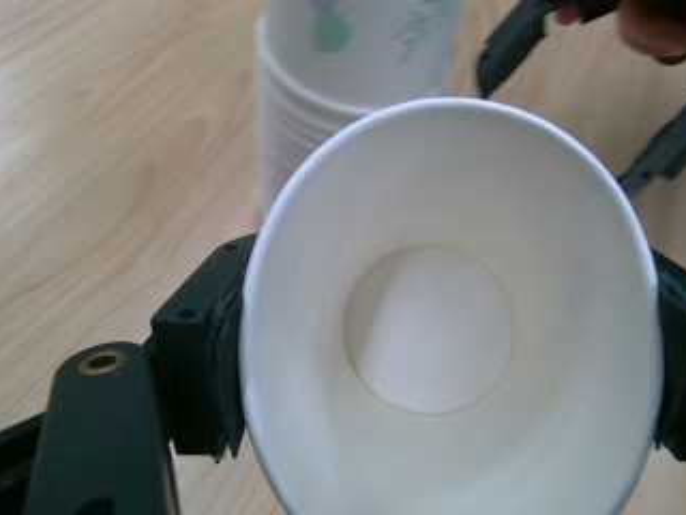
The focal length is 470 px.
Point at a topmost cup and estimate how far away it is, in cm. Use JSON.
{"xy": [361, 48], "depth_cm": 13.9}
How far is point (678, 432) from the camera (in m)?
0.066
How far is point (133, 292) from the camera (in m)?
0.214
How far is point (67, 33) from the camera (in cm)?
28.4
